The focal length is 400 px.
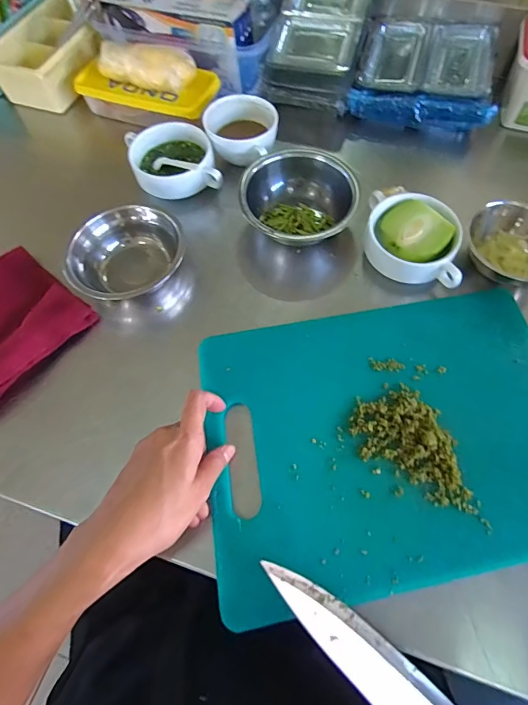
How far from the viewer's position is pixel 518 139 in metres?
0.551

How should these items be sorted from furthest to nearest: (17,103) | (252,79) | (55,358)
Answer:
1. (17,103)
2. (252,79)
3. (55,358)

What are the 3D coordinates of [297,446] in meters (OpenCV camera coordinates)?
(0.033, 0.084, 0.383)

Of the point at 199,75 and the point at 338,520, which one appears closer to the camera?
the point at 338,520

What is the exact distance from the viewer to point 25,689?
0.298m

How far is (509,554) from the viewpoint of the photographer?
1.109ft

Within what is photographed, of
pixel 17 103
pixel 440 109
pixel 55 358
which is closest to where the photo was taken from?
pixel 55 358

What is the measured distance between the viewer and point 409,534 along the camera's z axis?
0.350 m

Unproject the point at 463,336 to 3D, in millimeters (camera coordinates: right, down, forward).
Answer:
(211, -18, 407)

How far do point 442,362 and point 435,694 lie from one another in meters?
0.255

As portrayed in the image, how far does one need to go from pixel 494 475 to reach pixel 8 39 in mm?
862

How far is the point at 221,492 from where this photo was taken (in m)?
0.373

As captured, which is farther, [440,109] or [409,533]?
[440,109]

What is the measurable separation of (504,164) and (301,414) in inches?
22.86

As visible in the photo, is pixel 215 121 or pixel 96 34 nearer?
pixel 215 121

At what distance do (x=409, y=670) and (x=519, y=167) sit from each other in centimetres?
69.6

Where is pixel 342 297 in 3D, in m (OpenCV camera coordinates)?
(0.108, -0.077, 0.529)

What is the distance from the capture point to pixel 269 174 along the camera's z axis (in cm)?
47.1

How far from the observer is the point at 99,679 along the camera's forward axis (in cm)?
41.7

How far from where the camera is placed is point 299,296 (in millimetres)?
548

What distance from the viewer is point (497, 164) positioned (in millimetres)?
618

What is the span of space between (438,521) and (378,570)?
6.5cm

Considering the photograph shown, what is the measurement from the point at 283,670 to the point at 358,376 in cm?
24.5
